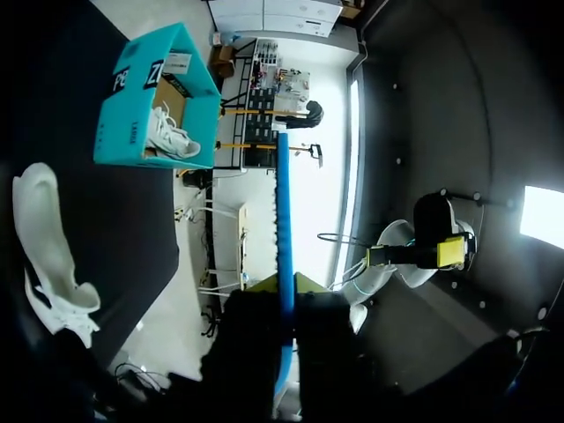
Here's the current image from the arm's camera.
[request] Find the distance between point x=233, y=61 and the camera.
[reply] 2444 millimeters.
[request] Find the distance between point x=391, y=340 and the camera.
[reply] 2368 millimeters.
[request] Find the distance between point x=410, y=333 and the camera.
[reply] 2008 millimeters.
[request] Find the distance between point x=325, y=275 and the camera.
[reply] 3476 millimeters.
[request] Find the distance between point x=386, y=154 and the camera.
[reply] 2990 millimeters.
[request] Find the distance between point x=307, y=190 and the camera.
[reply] 3181 millimeters.
